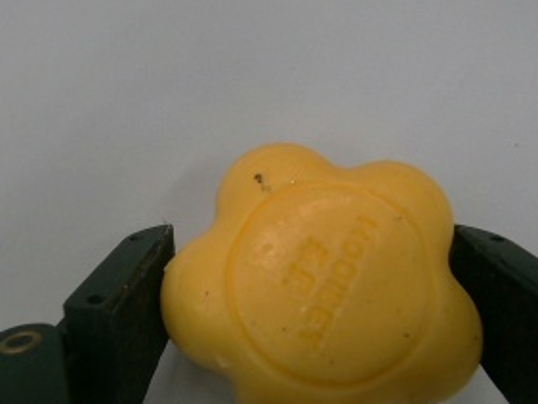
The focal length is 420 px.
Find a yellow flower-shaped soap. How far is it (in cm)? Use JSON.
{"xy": [319, 307], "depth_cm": 6.7}
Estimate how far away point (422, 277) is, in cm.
7.1
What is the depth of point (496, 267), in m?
0.076
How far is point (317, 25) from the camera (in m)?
0.135
